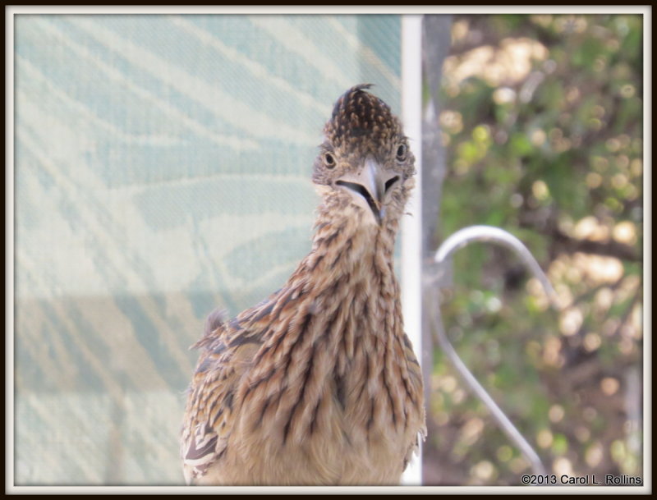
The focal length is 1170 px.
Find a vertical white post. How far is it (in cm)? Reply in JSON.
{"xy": [415, 199], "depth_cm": 66.4}
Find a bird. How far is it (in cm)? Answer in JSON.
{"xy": [319, 337], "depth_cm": 64.8}
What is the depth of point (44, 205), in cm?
74.1
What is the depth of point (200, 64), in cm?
73.8
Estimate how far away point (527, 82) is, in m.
1.307
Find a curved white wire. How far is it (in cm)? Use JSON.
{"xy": [449, 349], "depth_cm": 87.2}
